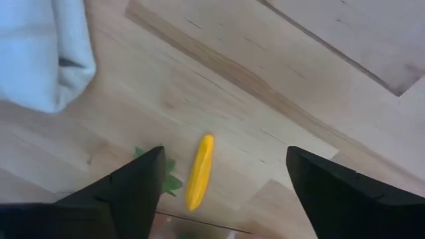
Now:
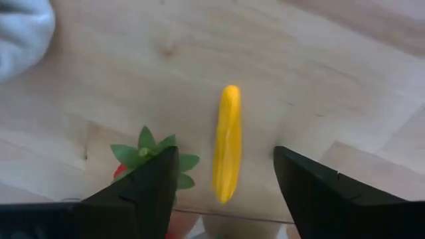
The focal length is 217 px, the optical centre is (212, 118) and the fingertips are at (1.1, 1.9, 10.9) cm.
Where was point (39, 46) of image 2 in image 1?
[81, 88]
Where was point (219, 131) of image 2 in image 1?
[196, 163]
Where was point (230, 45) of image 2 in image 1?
[212, 110]
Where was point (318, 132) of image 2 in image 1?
[261, 172]
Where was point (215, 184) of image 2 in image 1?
[187, 197]
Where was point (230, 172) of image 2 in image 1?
[199, 190]
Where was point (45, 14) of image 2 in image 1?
[90, 68]
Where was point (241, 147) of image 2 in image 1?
[210, 174]
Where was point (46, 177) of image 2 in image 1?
[50, 173]
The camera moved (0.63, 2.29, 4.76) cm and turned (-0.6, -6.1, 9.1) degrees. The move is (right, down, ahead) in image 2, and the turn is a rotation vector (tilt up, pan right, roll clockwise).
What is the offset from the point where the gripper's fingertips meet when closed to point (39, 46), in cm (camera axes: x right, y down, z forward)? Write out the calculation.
Match in image 1: (81, 88)
Lens distortion: small
Corrected for the turn = (81, 88) rotated by (0.6, 6.1, -9.1) degrees = (108, 106)
Shift in x = 108 - 39 = 69 px
Pixels from centre = 108 - 212 = -104 px
Depth = (focal length * move right - pixels from centre * move ahead) / shift = (217 * 0.63 - (-104) * 4.76) / 69 = (136.71 - (-495.04)) / 69 = 631.75 / 69 = 9.2 cm
Right of the camera = (x - centre x) * depth / focal length = (39 - 212) * 9.2 / 217 = -7.3 cm
Down from the camera = (y - centre y) * depth / focal length = (46 - 118) * 9.2 / 217 = -3.1 cm
From the fingertips = (right, down, depth) - fingertips = (-7.3, -3.1, 9.2) - (1.1, 1.9, 10.9) = (-8.4, -5.0, -1.7) cm
Is that point where the fingertips would close? no
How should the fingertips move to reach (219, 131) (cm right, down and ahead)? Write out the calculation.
Match in image 1: (196, 163)
Lens distortion: small
Corrected for the turn = (196, 163) rotated by (0.6, 6.1, -9.1) degrees = (226, 161)
Shift in y = 161 - 131 = 30 px
Pixels from centre = 161 - 118 = 43 px
Depth = (focal length * move down - pixels from centre * move ahead) / shift = (217 * 2.29 - 43 * 4.76) / 30 = (496.93 - 204.68) / 30 = 292.25 / 30 = 9.7 cm
Right of the camera = (x - centre x) * depth / focal length = (219 - 212) * 9.7 / 217 = 0.3 cm
Down from the camera = (y - centre y) * depth / focal length = (131 - 118) * 9.7 / 217 = 0.6 cm
From the fingertips = (right, down, depth) - fingertips = (0.3, 0.6, 9.7) - (1.1, 1.9, 10.9) = (-0.8, -1.3, -1.2) cm
Is that point where the fingertips would close? maybe
